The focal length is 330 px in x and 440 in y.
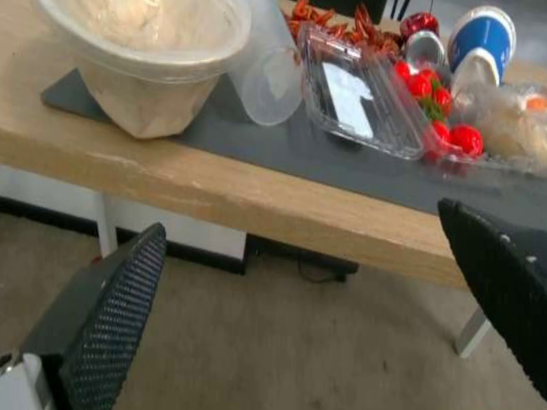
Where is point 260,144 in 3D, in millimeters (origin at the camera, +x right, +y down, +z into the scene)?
(-10, -35, 253)

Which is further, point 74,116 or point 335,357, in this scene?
point 335,357

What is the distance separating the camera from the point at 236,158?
235 mm

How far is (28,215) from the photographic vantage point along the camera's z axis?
1067mm

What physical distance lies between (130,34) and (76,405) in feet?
0.889

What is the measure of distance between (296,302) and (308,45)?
81.7 cm

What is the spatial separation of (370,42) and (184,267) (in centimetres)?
83.6

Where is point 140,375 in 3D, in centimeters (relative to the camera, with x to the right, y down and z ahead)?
(-33.9, 32.7, 84.5)

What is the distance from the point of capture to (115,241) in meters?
1.050

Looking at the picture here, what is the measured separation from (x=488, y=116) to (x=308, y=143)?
0.199 m

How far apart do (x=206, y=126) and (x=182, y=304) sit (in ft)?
2.713

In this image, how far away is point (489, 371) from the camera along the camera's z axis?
1081mm

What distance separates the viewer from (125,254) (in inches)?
3.68

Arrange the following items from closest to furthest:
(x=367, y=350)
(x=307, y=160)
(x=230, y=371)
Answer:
(x=307, y=160), (x=230, y=371), (x=367, y=350)

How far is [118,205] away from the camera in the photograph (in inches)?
40.44

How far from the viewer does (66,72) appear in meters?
0.266

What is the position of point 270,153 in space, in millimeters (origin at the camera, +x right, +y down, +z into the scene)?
(-2, -28, 247)

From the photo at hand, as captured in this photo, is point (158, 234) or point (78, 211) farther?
point (78, 211)

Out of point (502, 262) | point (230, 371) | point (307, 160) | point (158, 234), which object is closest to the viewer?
point (502, 262)

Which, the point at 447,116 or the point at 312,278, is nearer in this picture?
the point at 447,116

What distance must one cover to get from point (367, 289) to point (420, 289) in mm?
234

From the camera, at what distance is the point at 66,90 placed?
244 mm

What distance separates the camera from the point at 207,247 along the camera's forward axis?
1089 millimetres
